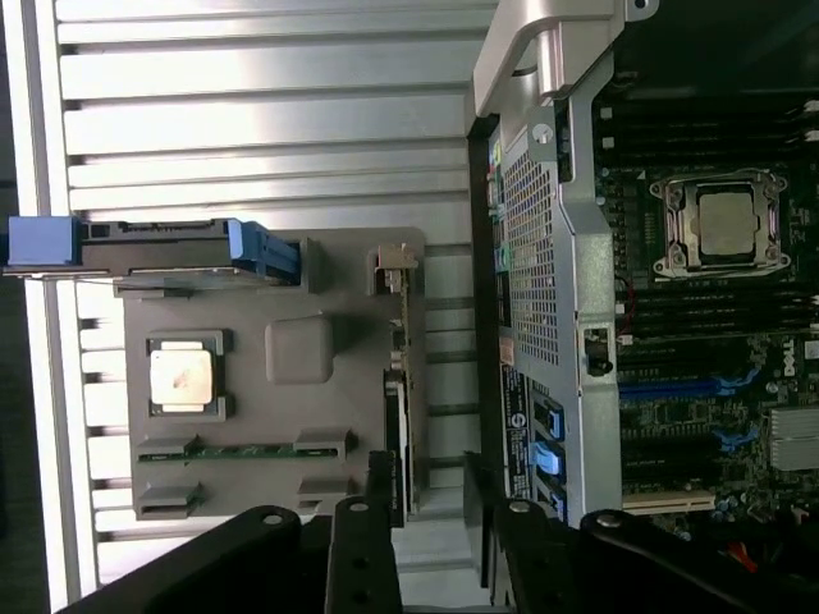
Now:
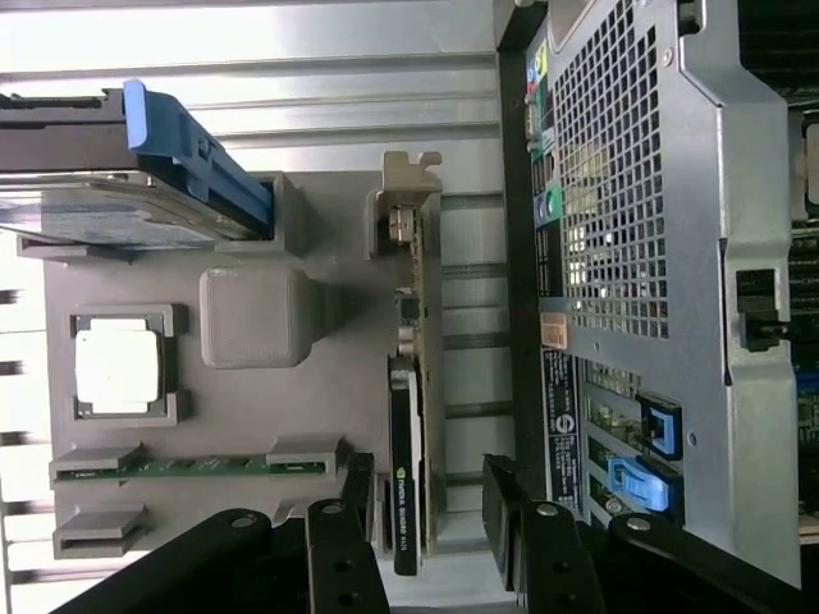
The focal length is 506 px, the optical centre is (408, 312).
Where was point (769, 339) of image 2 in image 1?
[602, 370]
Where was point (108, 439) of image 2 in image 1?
[173, 431]
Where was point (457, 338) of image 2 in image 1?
[437, 354]
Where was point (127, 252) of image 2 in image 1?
[188, 291]
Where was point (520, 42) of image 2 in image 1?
[483, 134]
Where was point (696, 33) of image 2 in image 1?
[569, 181]
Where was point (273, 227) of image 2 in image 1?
[299, 275]
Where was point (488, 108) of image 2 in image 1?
[460, 178]
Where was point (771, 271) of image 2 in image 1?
[605, 329]
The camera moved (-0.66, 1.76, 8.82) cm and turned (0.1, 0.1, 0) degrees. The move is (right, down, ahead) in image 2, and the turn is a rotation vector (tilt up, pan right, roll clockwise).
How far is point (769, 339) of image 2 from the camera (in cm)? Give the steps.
Same point in image 1: (602, 370)
Lens distortion: small
Without the rotation = (602, 370) rotated by (-0.1, -0.1, 0) degrees = (601, 371)
Shift in x = 601 - 769 = -168 px
Pixels from centre = 601 - 408 = 193 px
Depth = (focal length * move right - pixels from centre * move ahead) / shift = (506 * (-0.66) - 193 * 8.82) / (-168) = (-333.96 - 1702.26) / (-168) = -2036.22 / (-168) = 12.1 cm
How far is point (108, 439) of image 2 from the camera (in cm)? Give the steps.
Same point in image 1: (173, 431)
Lens distortion: small
Without the rotation = (173, 431) rotated by (-0.1, -0.1, 0) degrees = (172, 432)
Shift in x = 172 - 108 = 64 px
Pixels from centre = 172 - 408 = -236 px
Depth = (focal length * move right - pixels from centre * move ahead) / shift = (506 * (-0.66) - (-236) * 8.82) / 64 = (-333.96 - (-2081.52)) / 64 = 1747.56 / 64 = 27.3 cm
